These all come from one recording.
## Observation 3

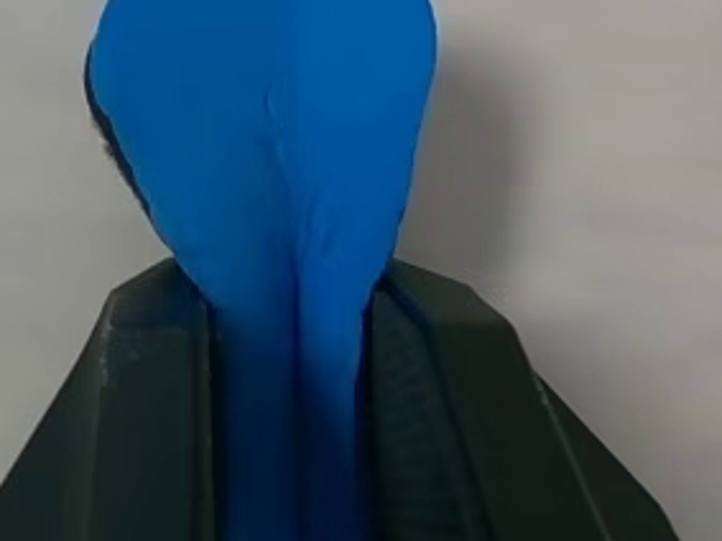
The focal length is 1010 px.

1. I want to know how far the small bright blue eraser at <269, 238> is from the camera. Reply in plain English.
The small bright blue eraser at <269, 238> lies at roughly 9.0 cm from the camera.
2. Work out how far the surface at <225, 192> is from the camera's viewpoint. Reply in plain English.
The photo places the surface at <225, 192> at a depth of 8.9 cm.
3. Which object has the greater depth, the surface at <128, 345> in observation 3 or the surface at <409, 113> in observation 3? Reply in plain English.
When the surface at <128, 345> in observation 3 and the surface at <409, 113> in observation 3 are compared by camera distance, the farther is the surface at <409, 113> in observation 3.
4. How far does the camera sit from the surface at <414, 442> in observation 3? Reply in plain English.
The surface at <414, 442> in observation 3 has a depth from the camera of 7.7 cm.
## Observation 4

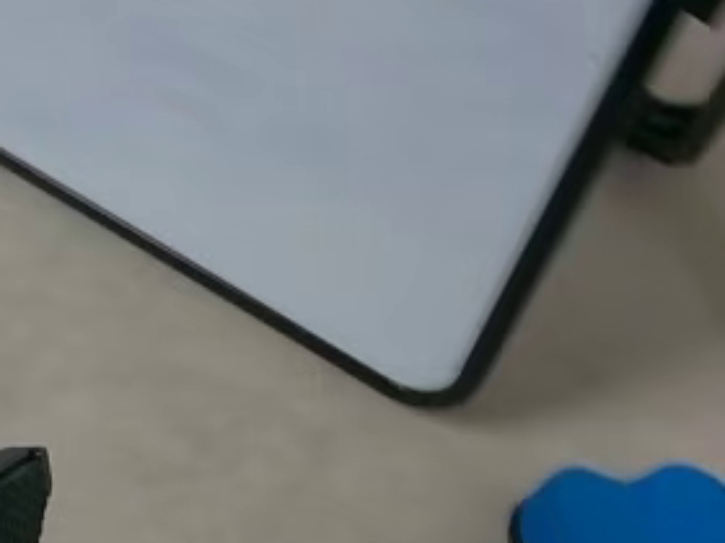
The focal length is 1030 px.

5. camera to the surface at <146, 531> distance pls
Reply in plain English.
The camera is separated from the surface at <146, 531> by 17.0 cm.
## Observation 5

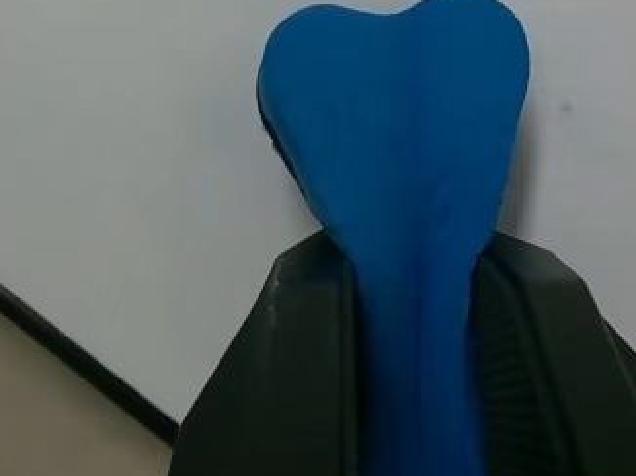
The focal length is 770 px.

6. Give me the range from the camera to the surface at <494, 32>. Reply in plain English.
The distance from the camera to the surface at <494, 32> comes out to 9.7 cm.
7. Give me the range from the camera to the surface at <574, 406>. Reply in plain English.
From the viewpoint of this photo, the surface at <574, 406> is 6.7 cm away.
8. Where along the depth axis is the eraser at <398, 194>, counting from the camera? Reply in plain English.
Measured from the camera, the eraser at <398, 194> is 9.1 cm away.
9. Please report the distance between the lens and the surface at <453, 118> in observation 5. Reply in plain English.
The depth at the surface at <453, 118> in observation 5 is 9.4 cm.
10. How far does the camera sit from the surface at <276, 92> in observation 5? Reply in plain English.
The camera sees the surface at <276, 92> in observation 5 at a depth of 9.4 cm.
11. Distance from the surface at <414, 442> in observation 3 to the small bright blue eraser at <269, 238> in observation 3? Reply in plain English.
From the small bright blue eraser at <269, 238> in observation 3 to the surface at <414, 442> in observation 3 it is 2.3 cm.
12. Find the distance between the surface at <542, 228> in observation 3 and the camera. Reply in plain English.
The estimated depth of the surface at <542, 228> in observation 3 from the camera is 11.7 cm.
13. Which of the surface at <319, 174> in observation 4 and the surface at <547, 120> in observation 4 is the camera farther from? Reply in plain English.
Of the surface at <319, 174> in observation 4 and the surface at <547, 120> in observation 4, the one with the larger depth is the surface at <319, 174> in observation 4.
